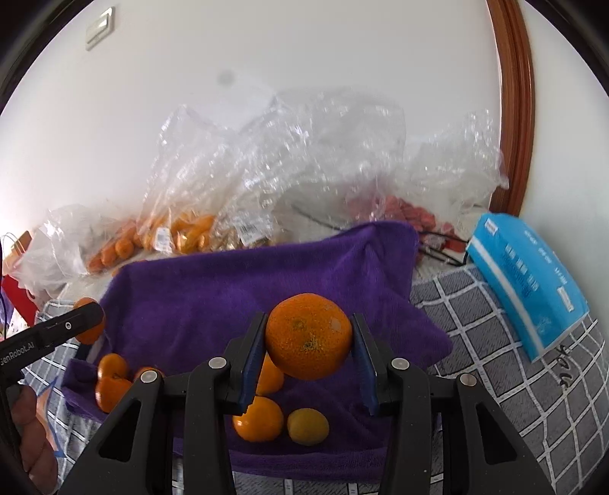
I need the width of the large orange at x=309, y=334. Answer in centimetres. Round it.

4 centimetres

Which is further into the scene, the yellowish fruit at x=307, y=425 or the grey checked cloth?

The grey checked cloth

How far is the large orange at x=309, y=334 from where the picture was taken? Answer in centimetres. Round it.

9 centimetres

